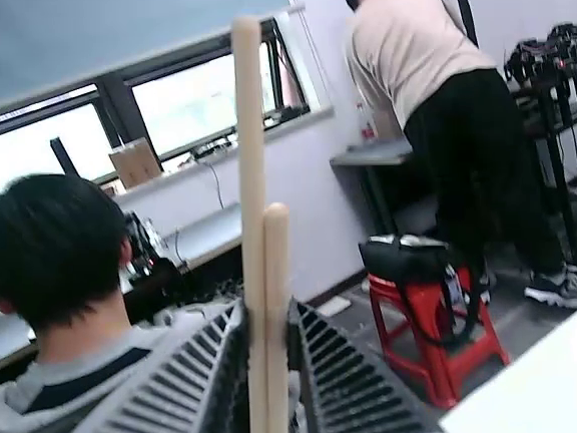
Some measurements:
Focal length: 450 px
proximity winner the spot at (315, 287) vs the spot at (89, 284): spot at (89, 284)
distance camera to the spot at (188, 181) (feet): 7.3
spatial distance the spot at (421, 13) to the spot at (227, 177) (feet): 3.7
